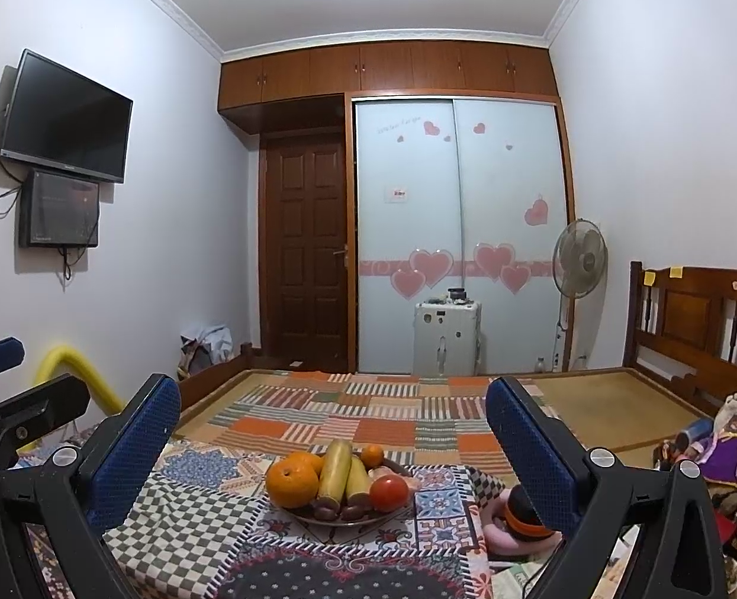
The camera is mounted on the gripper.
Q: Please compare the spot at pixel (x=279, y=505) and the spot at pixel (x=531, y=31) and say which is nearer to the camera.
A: The spot at pixel (x=279, y=505).
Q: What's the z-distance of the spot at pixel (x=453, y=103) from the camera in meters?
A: Approximately 2.21m.
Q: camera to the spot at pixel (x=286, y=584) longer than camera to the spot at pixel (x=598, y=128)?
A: Nope.
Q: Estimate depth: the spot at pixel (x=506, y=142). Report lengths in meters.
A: Approximately 2.20m.
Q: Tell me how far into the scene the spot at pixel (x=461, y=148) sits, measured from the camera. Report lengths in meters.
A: Approximately 2.25m.
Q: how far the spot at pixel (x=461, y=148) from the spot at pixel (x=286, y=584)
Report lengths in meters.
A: Approximately 2.45m.
